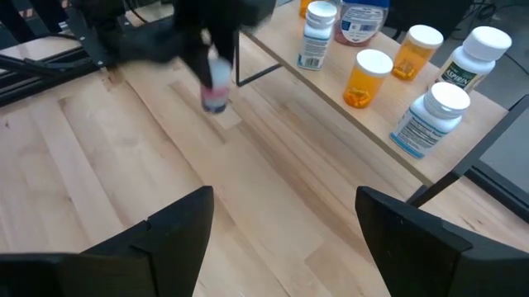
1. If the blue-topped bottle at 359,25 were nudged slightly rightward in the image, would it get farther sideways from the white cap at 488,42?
No.
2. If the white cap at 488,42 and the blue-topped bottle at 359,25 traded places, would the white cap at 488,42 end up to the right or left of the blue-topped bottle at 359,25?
Left.
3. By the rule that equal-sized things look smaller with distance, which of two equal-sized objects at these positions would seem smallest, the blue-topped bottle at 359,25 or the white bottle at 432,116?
The blue-topped bottle.
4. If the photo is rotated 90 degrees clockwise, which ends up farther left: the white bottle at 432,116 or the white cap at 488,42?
The white bottle.
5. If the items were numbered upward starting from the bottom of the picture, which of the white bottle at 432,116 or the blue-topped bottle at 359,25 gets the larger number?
The blue-topped bottle.
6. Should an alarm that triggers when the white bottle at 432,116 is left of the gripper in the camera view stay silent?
Yes.
